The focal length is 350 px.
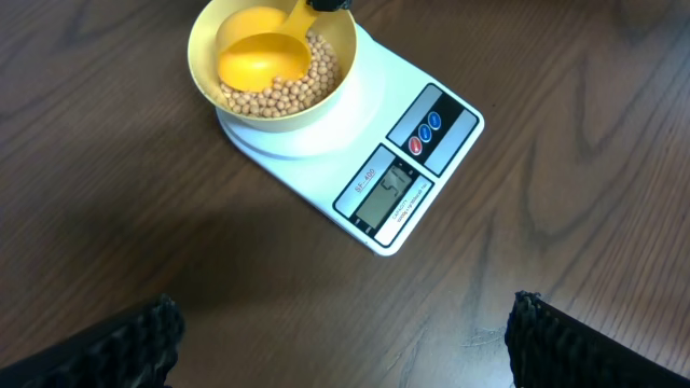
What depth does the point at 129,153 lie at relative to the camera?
0.306 meters

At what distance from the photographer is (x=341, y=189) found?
0.902ft

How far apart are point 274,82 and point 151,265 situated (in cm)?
17.4

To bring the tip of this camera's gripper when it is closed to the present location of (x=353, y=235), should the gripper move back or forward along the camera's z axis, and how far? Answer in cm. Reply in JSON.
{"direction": "forward", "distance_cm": 17.4}

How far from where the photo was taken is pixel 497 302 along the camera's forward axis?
0.270m

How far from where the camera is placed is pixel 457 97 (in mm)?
303

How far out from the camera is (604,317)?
0.268 metres

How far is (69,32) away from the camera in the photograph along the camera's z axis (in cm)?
34.4

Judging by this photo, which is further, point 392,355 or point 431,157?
point 431,157

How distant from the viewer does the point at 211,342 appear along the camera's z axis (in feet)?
0.854

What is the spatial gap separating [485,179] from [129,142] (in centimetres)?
31.4

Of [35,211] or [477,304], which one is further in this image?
[35,211]

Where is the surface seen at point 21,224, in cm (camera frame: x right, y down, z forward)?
(-27.1, 2.5, 28.7)

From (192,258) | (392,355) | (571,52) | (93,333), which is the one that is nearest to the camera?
(93,333)

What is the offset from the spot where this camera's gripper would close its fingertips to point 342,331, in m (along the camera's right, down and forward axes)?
(-0.003, 0.069, 0.168)

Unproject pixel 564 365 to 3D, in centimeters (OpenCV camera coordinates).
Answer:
(4.7, 3.8, 7.6)

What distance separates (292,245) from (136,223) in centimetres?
13.1

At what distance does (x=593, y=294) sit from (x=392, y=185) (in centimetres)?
17.9

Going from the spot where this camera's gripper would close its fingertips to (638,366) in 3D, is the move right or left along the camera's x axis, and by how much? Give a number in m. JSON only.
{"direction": "right", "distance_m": 0.052}

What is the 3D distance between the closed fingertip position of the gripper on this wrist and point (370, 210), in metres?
0.180

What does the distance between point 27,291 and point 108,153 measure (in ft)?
0.406

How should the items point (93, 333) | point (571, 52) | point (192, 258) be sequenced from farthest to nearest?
1. point (571, 52)
2. point (192, 258)
3. point (93, 333)

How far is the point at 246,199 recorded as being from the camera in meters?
0.293

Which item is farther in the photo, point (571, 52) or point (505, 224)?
point (571, 52)

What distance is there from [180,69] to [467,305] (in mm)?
330

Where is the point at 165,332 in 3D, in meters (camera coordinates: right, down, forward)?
(-0.048, 0.037, 0.092)

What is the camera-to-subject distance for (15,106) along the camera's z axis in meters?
0.320
